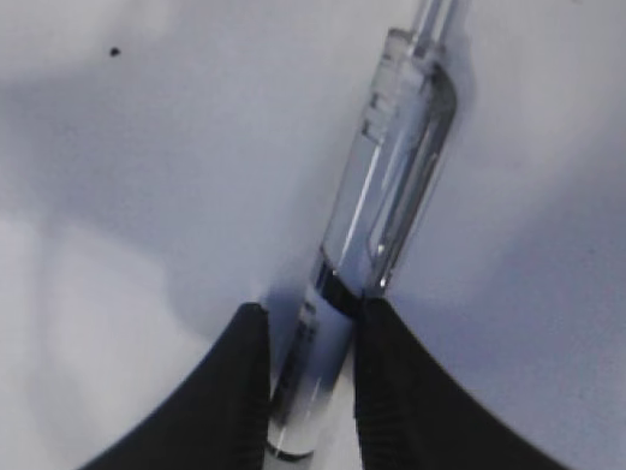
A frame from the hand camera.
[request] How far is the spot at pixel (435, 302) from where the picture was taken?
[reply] 11.1 cm
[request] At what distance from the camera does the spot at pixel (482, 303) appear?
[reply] 11.0 cm
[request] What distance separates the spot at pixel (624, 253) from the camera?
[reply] 10.3 cm
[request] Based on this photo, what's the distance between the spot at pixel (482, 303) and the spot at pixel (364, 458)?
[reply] 3.6 cm
